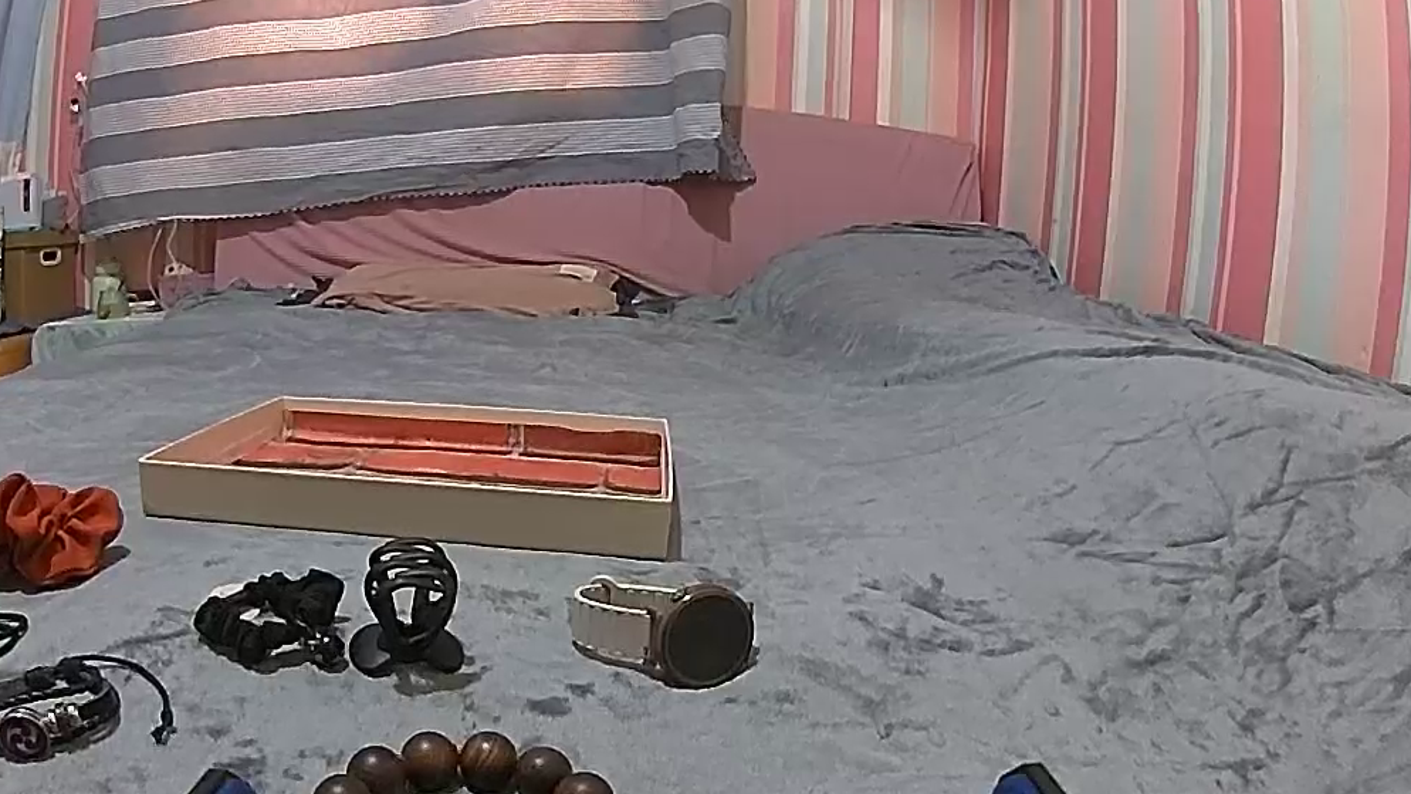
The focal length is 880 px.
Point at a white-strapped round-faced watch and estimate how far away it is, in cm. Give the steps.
Position in the image: (666, 628)
Edges: (569, 627), (755, 640)
Size in the image = √((755 - 569)² + (640 - 627)²) = 186 px
True size ≈ 7.9 cm
Distance from the camera = focal length · true size / size in the image = 880 · 7.9 / 186 = 37.4 cm
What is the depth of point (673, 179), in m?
2.02
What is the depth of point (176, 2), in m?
1.79
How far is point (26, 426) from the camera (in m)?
0.72
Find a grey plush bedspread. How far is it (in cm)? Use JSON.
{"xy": [1113, 537], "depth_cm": 48.3}
